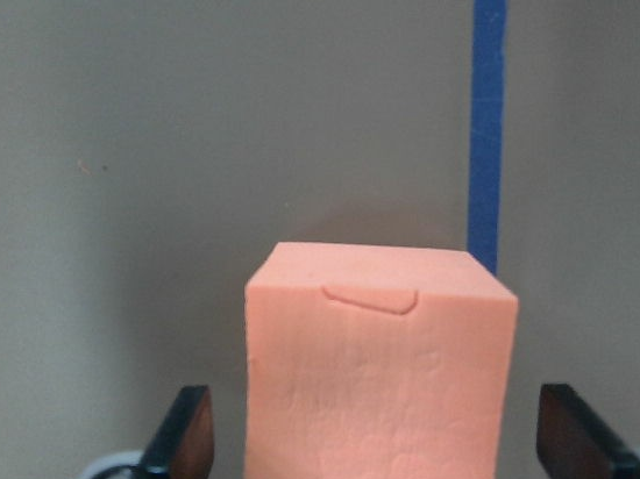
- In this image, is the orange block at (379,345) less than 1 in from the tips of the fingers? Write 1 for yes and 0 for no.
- 0
